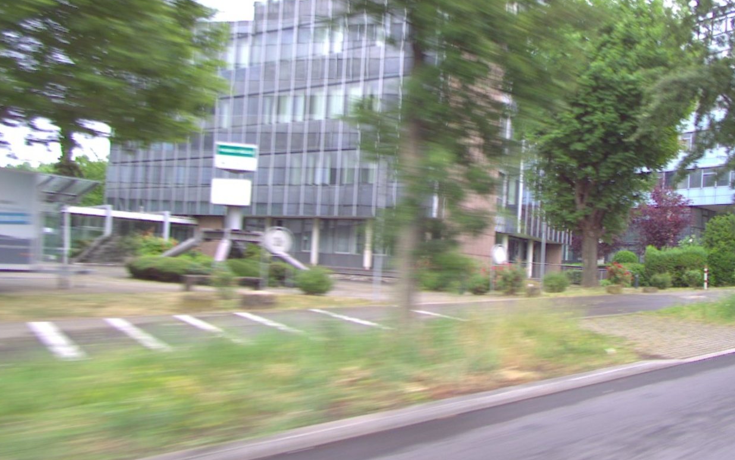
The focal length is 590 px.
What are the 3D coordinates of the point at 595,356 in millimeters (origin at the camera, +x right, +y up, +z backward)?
(3203, -1707, -7993)

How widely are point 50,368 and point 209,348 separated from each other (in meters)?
1.51

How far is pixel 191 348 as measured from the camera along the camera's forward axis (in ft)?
17.8

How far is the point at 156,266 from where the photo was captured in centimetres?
2121

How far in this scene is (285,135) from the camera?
3566 cm

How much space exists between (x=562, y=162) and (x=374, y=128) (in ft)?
55.9

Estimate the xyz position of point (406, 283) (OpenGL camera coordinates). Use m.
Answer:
(0.50, -0.64, -7.33)

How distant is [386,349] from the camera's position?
696cm

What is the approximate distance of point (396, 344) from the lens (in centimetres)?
670

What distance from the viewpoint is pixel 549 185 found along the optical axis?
81.1 feet

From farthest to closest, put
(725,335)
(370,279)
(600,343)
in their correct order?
1. (370,279)
2. (725,335)
3. (600,343)

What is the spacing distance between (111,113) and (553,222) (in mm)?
17581

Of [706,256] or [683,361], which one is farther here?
[706,256]

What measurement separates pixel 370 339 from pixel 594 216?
19179 millimetres

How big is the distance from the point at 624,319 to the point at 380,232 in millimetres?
7292

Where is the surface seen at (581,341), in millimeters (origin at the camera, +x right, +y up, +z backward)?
(3186, -1590, -8474)

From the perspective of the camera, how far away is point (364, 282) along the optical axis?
1105 inches

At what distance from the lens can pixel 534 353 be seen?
298 inches

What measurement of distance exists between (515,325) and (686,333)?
471 cm

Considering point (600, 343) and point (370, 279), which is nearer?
point (600, 343)

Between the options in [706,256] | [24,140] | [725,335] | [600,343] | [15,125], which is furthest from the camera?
[706,256]

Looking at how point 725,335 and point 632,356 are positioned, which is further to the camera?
point 725,335

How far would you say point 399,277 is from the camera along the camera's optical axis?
739 cm
